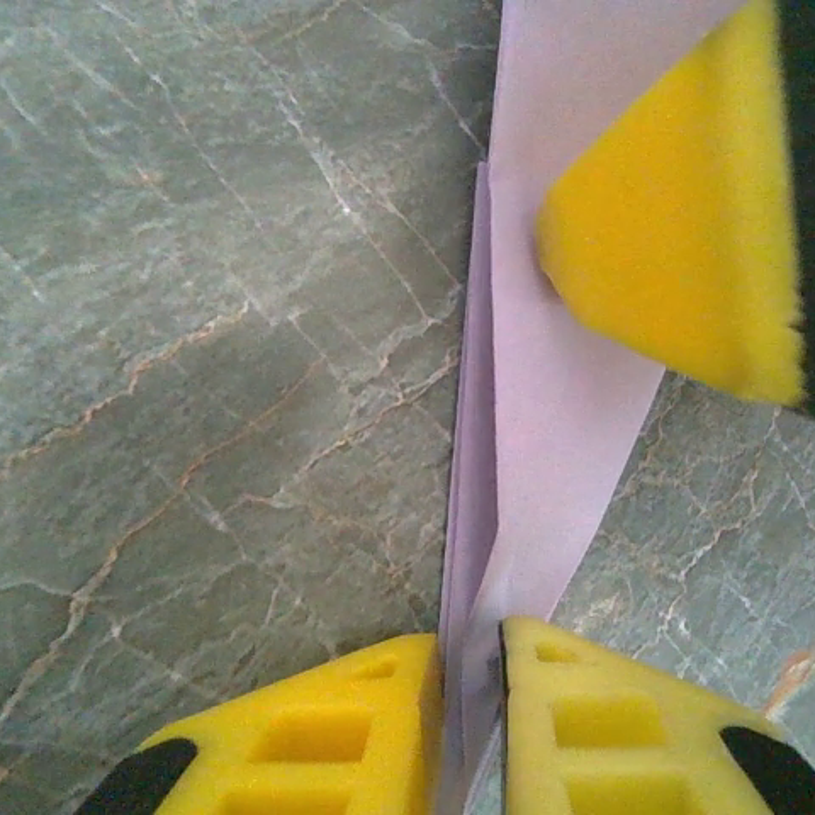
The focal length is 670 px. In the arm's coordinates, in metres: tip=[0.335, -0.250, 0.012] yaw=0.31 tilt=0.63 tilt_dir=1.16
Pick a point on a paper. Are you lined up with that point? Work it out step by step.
Paper: at (556, 399)
Going straight down, the gripper lands at: (475, 656)
Gap right in the image: about 0.013 m
Gap up in the image: about 0.036 m
Image right, in the arm's axes = (cos(yaw), sin(yaw)) = (cos(0.31), sin(0.31)) = (0.952, 0.305)
Image up, in the arm's axes = (-sin(yaw), cos(yaw)) = (-0.305, 0.952)
Move = gap right * image right + gap up * image up = 0.013 * (0.952, 0.305) + 0.036 * (-0.305, 0.952) = (0.001, 0.038) m
New position = tip + move = (0.335, -0.250) + (0.001, 0.038) = (0.336, -0.212) m
Length of the move = sqrt(0.001^2 + 0.038^2) = 0.038 m
Lined up (within 0.02 m)? 0.038 >= 0.02, so no
